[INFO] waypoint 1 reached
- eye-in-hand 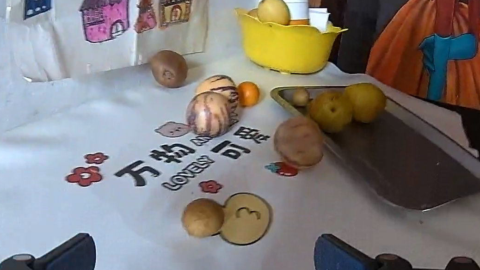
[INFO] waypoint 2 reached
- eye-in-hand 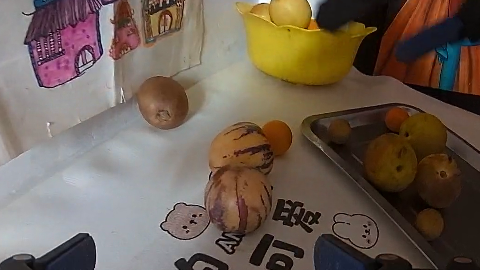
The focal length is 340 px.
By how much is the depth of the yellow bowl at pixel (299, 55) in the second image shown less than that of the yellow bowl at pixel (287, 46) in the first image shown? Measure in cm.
11.9 centimeters
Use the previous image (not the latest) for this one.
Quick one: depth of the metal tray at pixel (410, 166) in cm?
approx. 33.6 centimeters
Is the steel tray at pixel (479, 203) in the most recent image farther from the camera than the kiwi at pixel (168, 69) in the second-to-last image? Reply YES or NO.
NO
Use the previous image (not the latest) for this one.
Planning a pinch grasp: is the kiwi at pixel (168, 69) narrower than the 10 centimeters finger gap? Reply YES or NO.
YES
